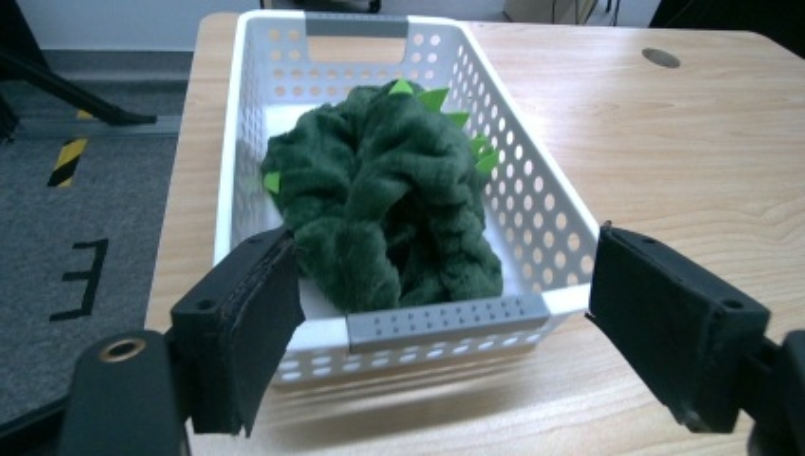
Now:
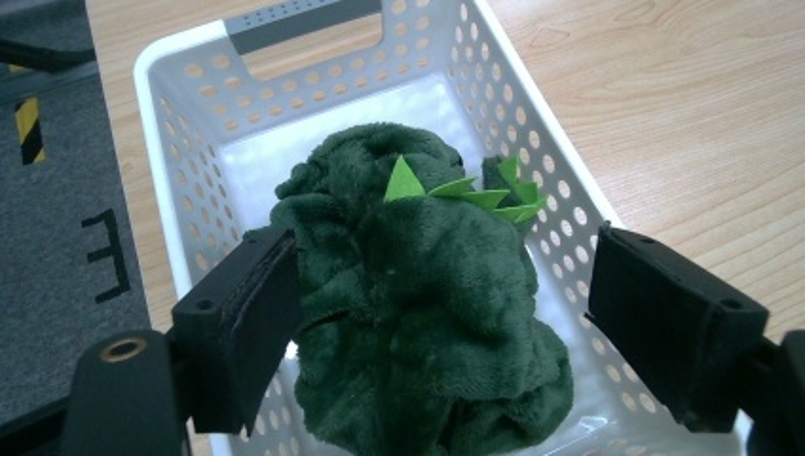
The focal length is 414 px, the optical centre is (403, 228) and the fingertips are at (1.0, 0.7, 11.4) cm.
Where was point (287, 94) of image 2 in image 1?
[327, 79]
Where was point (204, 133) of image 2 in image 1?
[260, 89]
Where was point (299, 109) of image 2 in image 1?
[331, 96]
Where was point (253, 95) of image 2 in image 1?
[304, 71]
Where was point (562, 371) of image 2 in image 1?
[494, 272]
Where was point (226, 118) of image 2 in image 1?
[279, 83]
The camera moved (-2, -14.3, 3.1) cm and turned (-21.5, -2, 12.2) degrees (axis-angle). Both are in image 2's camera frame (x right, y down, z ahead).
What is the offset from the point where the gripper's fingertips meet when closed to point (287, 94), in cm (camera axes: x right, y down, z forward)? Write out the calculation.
Same point in image 1: (327, 79)
Lens distortion: small
With the camera's turn undone = (327, 79) rotated by (21.5, 2, -12.2) degrees = (270, -106)
Parallax in y = -106 − 94 = -200 px
Pixels from centre = -106 − 228 = -334 px
Depth = (focal length × move down − pixels from centre × move ahead) ÷ parallax = (414 × (-14.3) − (-334) × 3.1) ÷ (-200) = (-5920.2 − (-1035.4)) ÷ (-200) = -4884.8 ÷ (-200) = 24.4 cm
Right of the camera = (x − centre x) × depth ÷ focal length = (287 − 403) × 24.4 ÷ 414 = -6.8 cm
Down from the camera = (y − centre y) × depth ÷ focal length = (94 − 228) × 24.4 ÷ 414 = -7.9 cm
Offset = (right, down, depth) − fingertips = (-6.8, -7.9, 24.4) − (1.0, 0.7, 11.4) = (-7.8, -8.6, 13.0) cm
Between the fingers? no
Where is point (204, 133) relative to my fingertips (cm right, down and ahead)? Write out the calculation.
Same point in image 1: (260, 89)
Lens distortion: small
With the camera's turn undone = (260, 89) rotated by (21.5, 2, -12.2) degrees = (197, -71)
Parallax in y = -71 − 133 = -204 px
Pixels from centre = -71 − 228 = -299 px
Depth = (focal length × move down − pixels from centre × move ahead) ÷ parallax = (414 × (-14.3) − (-299) × 3.1) ÷ (-204) = (-5920.2 − (-926.9)) ÷ (-204) = -4993.3 ÷ (-204) = 24.5 cm
Right of the camera = (x − centre x) × depth ÷ focal length = (204 − 403) × 24.5 ÷ 414 = -11.8 cm
Down from the camera = (y − centre y) × depth ÷ focal length = (133 − 228) × 24.5 ÷ 414 = -5.6 cm
Offset = (right, down, depth) − fingertips = (-11.8, -5.6, 24.5) − (1.0, 0.7, 11.4) = (-12.8, -6.3, 13.1) cm
Between the fingers? no
